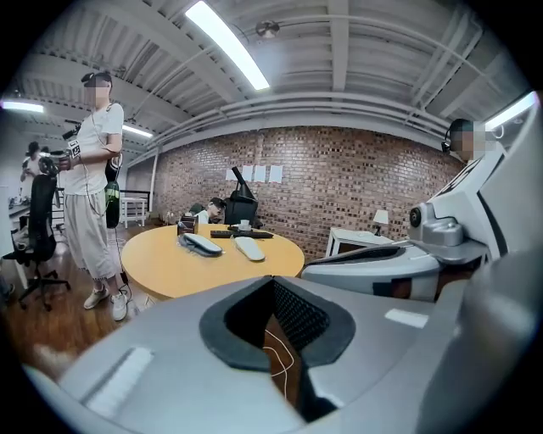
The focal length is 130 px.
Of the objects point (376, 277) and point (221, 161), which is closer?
point (376, 277)

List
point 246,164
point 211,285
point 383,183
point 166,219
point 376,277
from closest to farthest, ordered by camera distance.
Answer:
point 376,277 < point 211,285 < point 383,183 < point 246,164 < point 166,219

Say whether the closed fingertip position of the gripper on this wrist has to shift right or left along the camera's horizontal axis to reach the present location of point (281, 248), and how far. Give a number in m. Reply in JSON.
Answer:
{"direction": "right", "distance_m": 0.058}

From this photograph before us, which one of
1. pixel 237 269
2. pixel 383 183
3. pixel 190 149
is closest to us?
pixel 237 269

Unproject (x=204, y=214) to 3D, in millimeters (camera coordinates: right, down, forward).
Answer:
(-787, -7, 1446)

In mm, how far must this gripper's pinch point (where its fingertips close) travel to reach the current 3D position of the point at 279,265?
440

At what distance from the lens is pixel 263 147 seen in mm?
2132

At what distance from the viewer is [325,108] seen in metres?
1.515

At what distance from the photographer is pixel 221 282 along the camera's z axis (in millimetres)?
351

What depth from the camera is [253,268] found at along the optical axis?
0.470 metres

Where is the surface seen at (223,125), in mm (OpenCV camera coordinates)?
(-1027, -1988, 2393)

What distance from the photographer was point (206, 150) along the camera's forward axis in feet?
8.521

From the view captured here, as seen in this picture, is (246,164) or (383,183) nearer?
(383,183)

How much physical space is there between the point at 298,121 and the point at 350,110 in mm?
870

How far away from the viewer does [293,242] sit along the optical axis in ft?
6.647

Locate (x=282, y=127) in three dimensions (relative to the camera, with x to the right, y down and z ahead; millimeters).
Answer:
(228, -1559, 1991)

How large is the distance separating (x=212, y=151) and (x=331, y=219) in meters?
2.765

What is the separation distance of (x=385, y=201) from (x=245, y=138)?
8.705 ft

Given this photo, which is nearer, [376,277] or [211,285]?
[376,277]

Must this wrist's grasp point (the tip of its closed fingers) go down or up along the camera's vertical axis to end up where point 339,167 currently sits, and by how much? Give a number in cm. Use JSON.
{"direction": "up", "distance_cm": 78.7}

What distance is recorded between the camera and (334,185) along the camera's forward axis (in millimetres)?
1778

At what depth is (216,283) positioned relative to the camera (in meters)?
0.343

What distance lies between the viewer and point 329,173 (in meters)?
1.791

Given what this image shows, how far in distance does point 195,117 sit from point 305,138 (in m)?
2.244

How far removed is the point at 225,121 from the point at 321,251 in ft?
10.386

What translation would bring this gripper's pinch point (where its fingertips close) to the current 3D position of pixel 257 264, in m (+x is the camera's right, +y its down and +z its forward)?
(-0.059, 0.150, 0.391)

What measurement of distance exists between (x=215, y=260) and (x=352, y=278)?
51.5 cm
